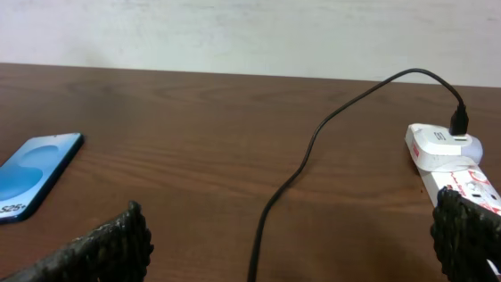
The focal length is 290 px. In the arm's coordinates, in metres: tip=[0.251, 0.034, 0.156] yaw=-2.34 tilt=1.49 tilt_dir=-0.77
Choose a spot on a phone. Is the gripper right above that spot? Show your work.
Phone: at (32, 169)
Going straight down, the gripper lands: below the picture
Error right in the picture ≈ -0.313 m
Error up in the picture ≈ 0.214 m
Picture right, in the arm's axes = (cos(yaw), sin(yaw)) = (cos(-2.34), sin(-2.34)) = (-0.696, -0.718)
Picture up, in the arm's axes = (-sin(yaw), cos(yaw)) = (0.718, -0.696)
Move = error right × picture right + error up × picture up = -0.313 × (-0.696, -0.718) + 0.214 × (0.718, -0.696) = (0.371, 0.076) m
New position = tip + move = (0.251, 0.034) + (0.371, 0.076) = (0.622, 0.110) m
Length of the move = √(0.371² + 0.076²) = 0.379 m
Lined up (within 0.02 m)? 0.379 ≥ 0.02, so no
